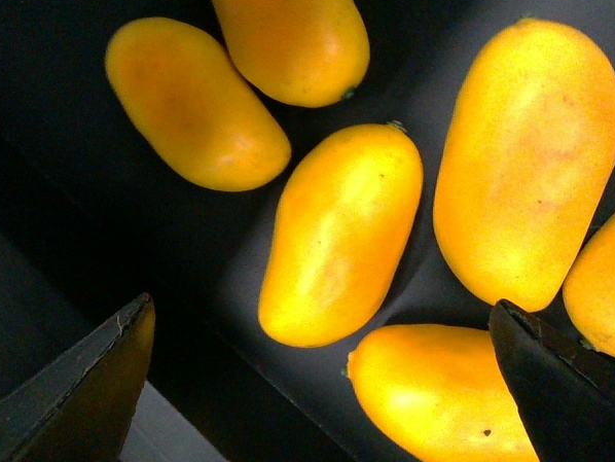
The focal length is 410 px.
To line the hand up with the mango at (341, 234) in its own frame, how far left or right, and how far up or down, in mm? right by 15 millimetres, then down by 25 millimetres
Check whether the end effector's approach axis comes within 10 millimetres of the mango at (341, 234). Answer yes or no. no
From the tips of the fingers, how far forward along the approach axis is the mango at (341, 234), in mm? 75 millimetres
